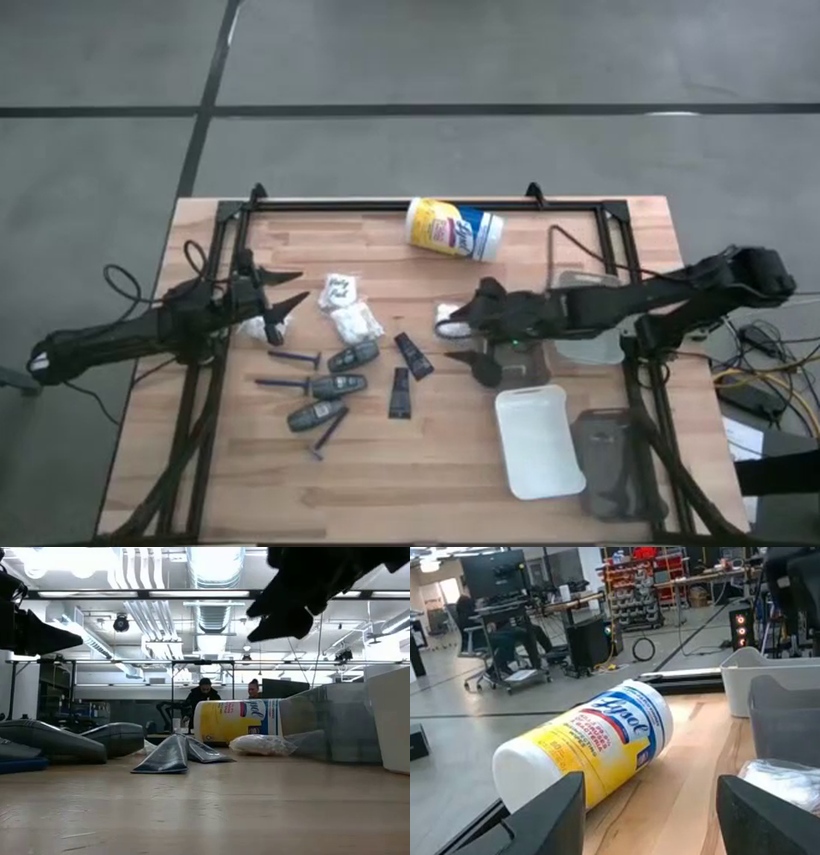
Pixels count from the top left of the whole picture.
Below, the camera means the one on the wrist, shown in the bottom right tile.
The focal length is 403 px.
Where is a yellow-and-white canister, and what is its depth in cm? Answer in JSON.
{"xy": [586, 741], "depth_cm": 42.9}
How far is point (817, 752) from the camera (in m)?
0.449
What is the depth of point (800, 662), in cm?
61.9
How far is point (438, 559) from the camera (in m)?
5.217
